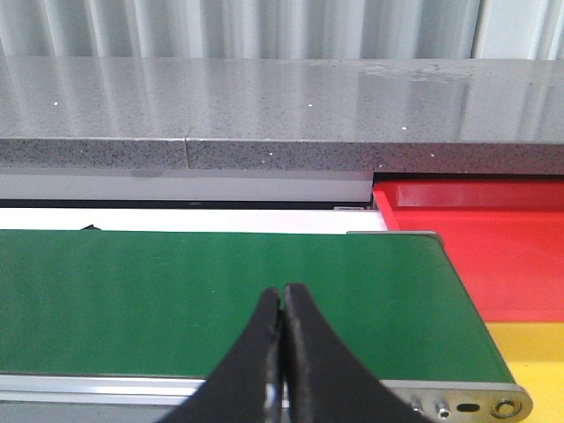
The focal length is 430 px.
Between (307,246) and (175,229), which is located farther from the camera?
(175,229)

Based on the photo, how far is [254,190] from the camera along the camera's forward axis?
545 millimetres

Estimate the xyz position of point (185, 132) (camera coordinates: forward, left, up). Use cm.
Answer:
(52.7, 11.4, 8.3)

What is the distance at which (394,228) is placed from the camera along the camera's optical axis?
17.53 inches

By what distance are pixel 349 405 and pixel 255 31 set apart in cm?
95.2

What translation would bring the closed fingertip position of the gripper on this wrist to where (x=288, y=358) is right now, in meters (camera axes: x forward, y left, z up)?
(-0.027, 0.001, 0.000)

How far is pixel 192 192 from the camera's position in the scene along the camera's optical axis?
54.9cm

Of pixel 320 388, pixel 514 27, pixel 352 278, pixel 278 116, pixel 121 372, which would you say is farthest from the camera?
pixel 514 27

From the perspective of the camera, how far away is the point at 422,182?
524 mm

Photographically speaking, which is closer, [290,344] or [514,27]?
[290,344]

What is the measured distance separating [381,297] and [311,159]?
0.25m

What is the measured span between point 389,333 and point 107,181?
410 mm

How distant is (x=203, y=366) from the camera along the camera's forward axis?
0.24 m

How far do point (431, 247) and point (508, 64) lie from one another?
0.77 meters

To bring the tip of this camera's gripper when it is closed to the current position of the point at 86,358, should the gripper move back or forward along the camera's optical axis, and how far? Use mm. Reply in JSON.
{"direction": "forward", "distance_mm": 130}

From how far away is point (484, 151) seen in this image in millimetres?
494

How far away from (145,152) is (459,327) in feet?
1.26

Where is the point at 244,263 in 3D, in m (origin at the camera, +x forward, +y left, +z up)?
(0.325, 0.026, -0.047)

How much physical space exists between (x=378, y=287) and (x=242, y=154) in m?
0.26

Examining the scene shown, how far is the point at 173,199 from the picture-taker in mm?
555

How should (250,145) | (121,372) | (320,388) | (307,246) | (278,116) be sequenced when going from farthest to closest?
(278,116)
(250,145)
(307,246)
(121,372)
(320,388)

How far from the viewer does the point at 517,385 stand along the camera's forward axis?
0.23 metres

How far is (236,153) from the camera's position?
19.99 inches

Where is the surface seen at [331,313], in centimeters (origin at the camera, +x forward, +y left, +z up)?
(27.7, -3.3, -7.1)

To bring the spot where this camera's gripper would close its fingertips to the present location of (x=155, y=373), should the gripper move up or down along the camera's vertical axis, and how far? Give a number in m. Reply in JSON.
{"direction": "down", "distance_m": 0.061}

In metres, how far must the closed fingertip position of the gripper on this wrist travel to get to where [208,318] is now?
0.17

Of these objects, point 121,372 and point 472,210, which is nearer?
point 121,372
